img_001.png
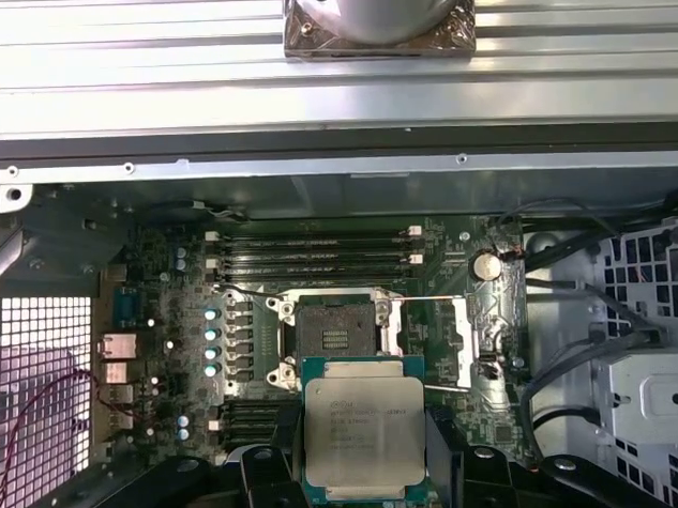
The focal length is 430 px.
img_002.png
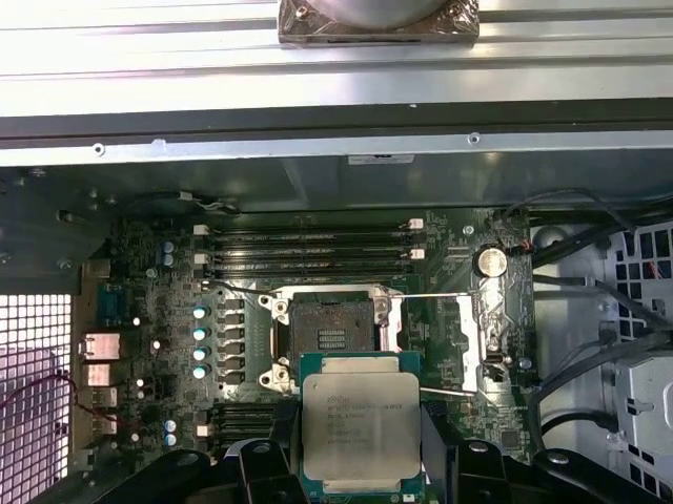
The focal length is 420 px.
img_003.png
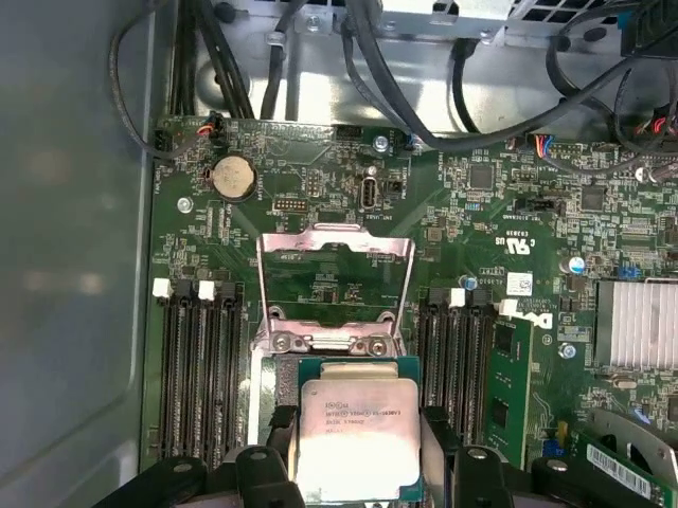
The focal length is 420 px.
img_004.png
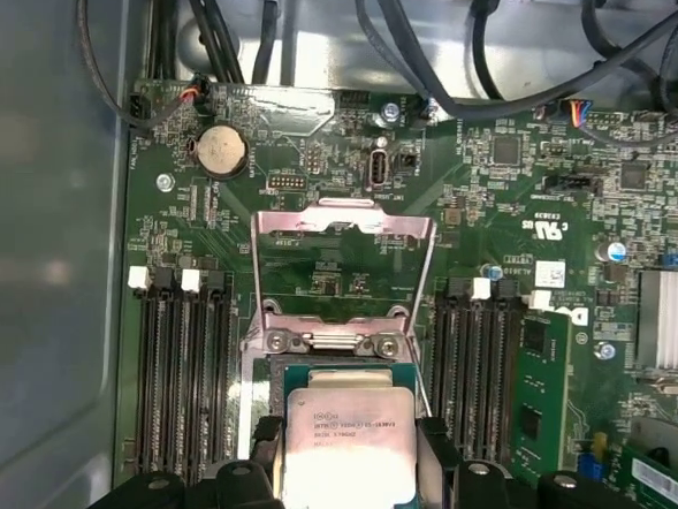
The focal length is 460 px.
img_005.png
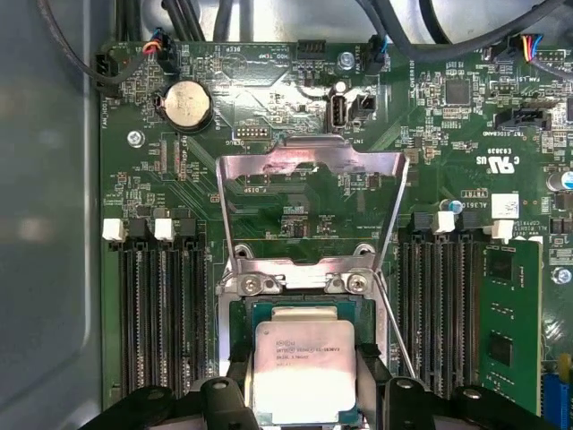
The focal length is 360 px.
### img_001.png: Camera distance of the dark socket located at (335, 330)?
31.2 centimeters.

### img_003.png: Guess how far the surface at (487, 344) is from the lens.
20.3 centimeters.

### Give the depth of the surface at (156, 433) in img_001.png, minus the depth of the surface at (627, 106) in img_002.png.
16.1 centimeters.

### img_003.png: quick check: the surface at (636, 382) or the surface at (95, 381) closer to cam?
The surface at (95, 381).

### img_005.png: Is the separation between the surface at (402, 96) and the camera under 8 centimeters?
No.

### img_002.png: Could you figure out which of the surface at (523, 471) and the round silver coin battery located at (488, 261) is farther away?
The round silver coin battery located at (488, 261).

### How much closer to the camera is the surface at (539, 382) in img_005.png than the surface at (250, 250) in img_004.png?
6.4 centimeters.

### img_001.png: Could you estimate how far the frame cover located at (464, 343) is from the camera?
31.0 centimeters.

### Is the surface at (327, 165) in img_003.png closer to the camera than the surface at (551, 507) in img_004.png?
No.

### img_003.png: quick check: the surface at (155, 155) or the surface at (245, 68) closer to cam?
The surface at (155, 155).

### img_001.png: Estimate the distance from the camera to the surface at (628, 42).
35.3 centimeters.

